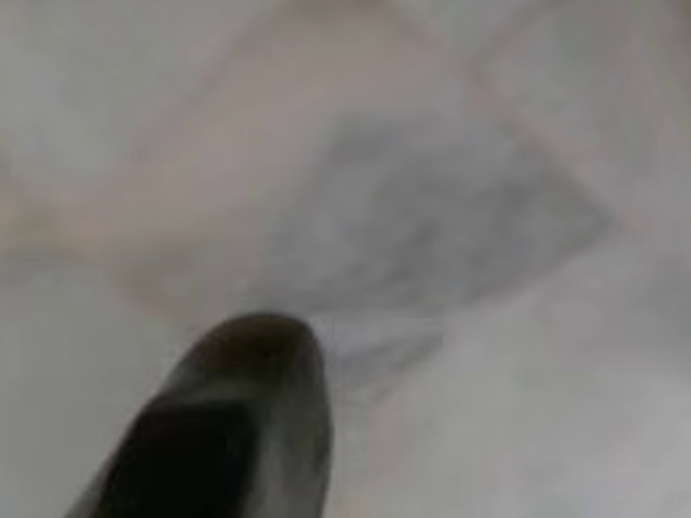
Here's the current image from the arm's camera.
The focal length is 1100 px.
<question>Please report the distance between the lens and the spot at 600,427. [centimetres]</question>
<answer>About 64.6 cm from the camera.</answer>
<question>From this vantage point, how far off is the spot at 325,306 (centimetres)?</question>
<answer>Close to 67.3 cm.</answer>
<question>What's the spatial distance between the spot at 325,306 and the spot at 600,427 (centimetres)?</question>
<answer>Estimated: 18.2 cm.</answer>
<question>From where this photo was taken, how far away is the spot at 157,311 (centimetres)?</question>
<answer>67.9 cm.</answer>
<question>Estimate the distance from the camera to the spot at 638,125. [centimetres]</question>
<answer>About 68.3 cm.</answer>
